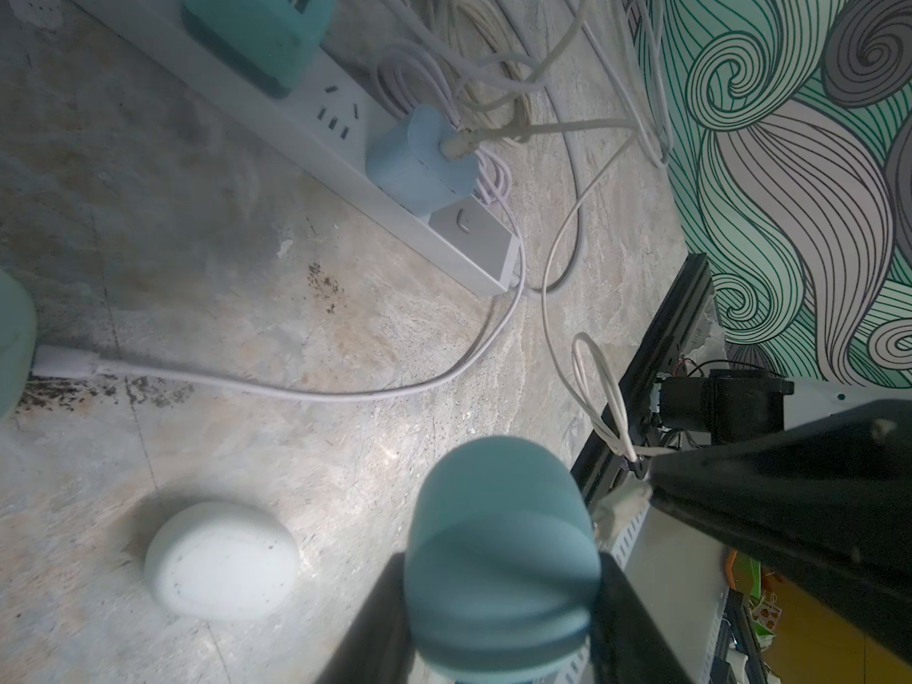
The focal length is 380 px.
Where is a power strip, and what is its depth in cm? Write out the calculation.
Location: (326, 122)
Endpoints: (285, 154), (345, 72)
Size in pixels = sqrt((345 - 285)^2 + (154 - 72)^2) = 102 px
Actual size: about 5.1 cm
Distance = focal length * actual size / size in pixels = 380 * 5.1 / 102 = 19.0 cm
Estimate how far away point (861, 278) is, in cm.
55.8
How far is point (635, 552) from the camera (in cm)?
45.1
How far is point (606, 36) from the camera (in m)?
0.45
